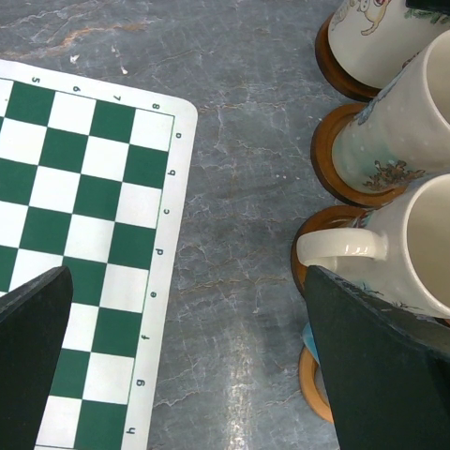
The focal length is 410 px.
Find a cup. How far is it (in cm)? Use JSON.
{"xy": [433, 252], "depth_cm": 31.2}
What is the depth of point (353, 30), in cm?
37.9
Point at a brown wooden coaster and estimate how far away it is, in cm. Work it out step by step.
Pixel: (307, 367)
Opposite edges: (302, 350), (320, 416)
Span in pixels = sqrt((320 - 302)**2 + (416 - 350)**2) = 68 px
Actual span ~ 5.7 cm
Distance from the camera = focal length * actual span / span in pixels = 410 * 5.7 / 68 = 34.4 cm
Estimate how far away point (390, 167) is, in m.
0.330
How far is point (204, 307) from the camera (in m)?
0.357
